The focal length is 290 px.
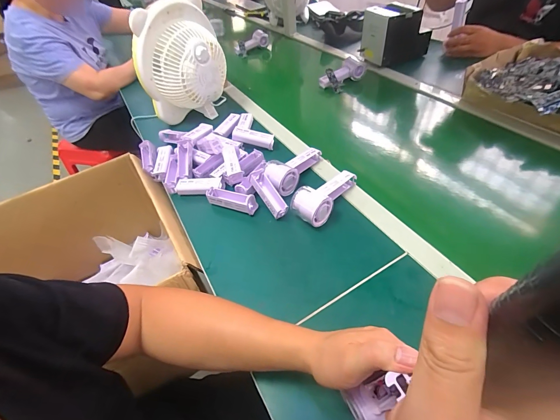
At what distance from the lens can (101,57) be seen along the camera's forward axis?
48.59 inches

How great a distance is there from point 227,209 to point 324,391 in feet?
1.196

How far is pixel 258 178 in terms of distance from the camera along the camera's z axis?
1.922 ft

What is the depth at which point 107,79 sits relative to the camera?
1.070 meters

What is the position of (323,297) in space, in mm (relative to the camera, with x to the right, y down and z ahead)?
(66, 134, 445)

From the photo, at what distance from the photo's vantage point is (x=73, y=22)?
1.209 meters

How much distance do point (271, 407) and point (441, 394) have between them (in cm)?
31.0

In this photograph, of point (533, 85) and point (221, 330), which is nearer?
point (221, 330)

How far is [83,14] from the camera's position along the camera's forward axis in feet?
4.365

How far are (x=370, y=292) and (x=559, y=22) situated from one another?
110.8cm

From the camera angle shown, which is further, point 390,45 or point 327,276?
point 390,45

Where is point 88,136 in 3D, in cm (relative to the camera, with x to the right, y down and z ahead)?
(-87.5, -33.7, 132.7)

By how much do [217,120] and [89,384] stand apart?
2.418ft

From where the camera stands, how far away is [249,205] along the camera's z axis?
1.869ft

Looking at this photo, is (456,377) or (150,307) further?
(150,307)

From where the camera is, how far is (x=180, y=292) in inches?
15.20

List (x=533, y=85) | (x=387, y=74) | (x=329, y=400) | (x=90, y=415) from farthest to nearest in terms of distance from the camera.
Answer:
1. (x=387, y=74)
2. (x=533, y=85)
3. (x=329, y=400)
4. (x=90, y=415)

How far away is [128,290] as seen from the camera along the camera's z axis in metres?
0.384

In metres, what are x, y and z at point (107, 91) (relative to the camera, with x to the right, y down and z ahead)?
(-0.646, -0.443, 1.087)

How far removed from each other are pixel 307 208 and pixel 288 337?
0.249m

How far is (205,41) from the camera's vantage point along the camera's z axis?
28.57 inches

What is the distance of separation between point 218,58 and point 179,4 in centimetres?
14.3

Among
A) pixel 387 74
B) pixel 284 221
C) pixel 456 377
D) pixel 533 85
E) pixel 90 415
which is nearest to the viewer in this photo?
pixel 456 377
